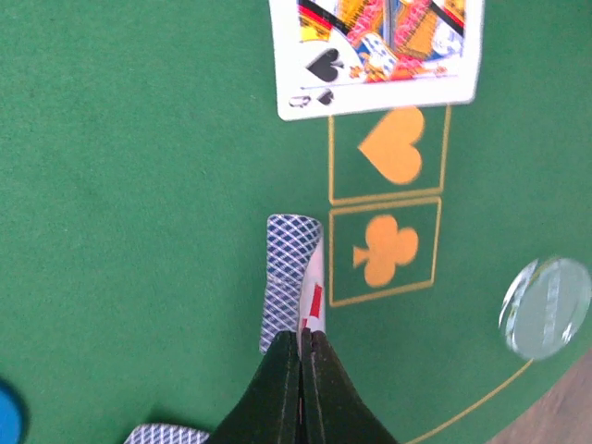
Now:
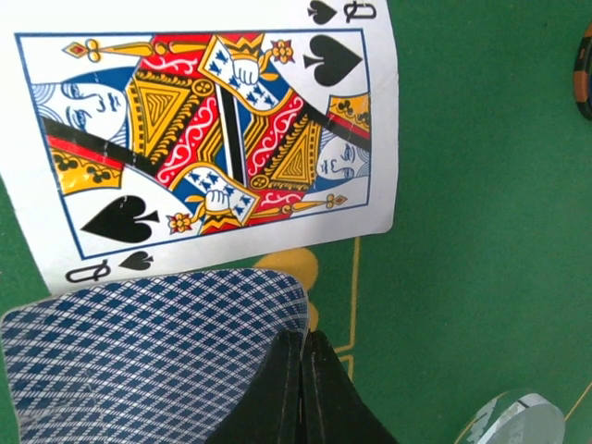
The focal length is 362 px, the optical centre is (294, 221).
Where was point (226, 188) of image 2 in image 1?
[382, 50]
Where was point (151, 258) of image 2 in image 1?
[332, 96]
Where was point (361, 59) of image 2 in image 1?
out of view
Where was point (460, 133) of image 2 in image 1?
[518, 33]
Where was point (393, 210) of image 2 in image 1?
[473, 85]
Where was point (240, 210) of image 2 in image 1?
[387, 68]
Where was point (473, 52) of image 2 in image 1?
out of view
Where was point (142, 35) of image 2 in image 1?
out of view
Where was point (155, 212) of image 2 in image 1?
[342, 61]
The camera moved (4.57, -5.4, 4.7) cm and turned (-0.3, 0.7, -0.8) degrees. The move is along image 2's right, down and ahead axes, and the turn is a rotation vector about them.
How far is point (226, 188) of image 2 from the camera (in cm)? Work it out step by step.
Match in image 1: (382, 50)
Lens distortion: small
Corrected for the turn = (382, 50) rotated by (0.3, -0.7, 0.8) degrees = (380, 49)
Disparity in x = 380 - 226 = 154 px
Pixels from centre = 380 - 294 = 86 px
Depth = (focal length · move right - pixels from centre · move ahead) / disparity = (362 · 4.57 - 86 · 4.7) / 154 = (1654.34 - 404.2) / 154 = 1250.14 / 154 = 8.1 cm
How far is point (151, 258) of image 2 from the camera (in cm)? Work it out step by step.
Match in image 1: (332, 96)
Lens distortion: small
Corrected for the turn = (332, 96) rotated by (0.3, -0.7, 0.8) degrees = (329, 95)
Disparity in x = 329 - 151 = 178 px
Pixels from centre = 329 - 294 = 35 px
Depth = (focal length · move right - pixels from centre · move ahead) / disparity = (362 · 4.57 - 35 · 4.7) / 178 = (1654.34 - 164.5) / 178 = 1489.84 / 178 = 8.4 cm
